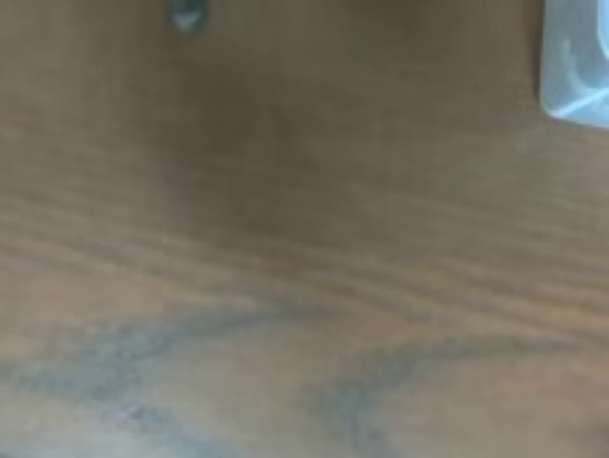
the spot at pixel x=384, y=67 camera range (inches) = 14.1
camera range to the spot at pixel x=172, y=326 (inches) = 13.3
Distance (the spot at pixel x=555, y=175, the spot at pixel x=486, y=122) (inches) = 1.4
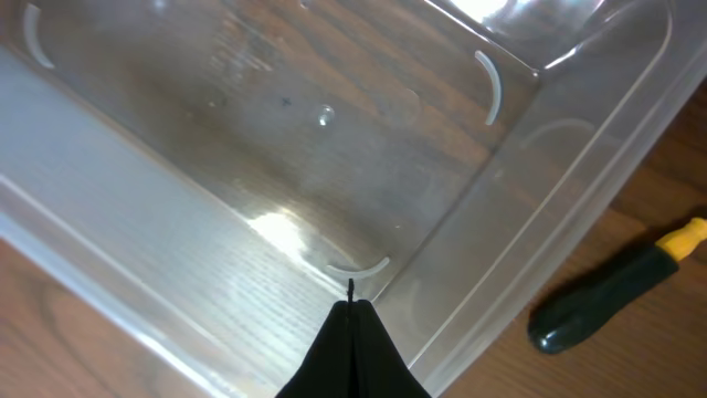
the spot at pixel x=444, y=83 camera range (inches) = 7.5
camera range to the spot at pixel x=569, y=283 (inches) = 7.6
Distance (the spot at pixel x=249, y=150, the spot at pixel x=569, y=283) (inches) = 7.6
